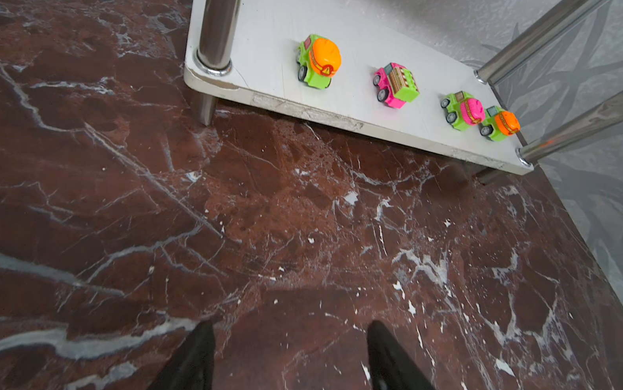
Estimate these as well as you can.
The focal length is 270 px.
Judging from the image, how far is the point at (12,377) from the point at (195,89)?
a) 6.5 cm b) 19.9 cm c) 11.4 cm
b)
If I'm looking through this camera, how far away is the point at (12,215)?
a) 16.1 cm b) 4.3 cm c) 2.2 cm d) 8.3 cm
a)
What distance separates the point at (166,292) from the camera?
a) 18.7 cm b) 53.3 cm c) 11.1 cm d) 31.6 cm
a)
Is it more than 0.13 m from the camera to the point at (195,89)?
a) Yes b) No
a)
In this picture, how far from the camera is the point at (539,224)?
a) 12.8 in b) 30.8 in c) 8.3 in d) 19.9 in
d)
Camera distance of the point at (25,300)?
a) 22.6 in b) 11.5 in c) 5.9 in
c)
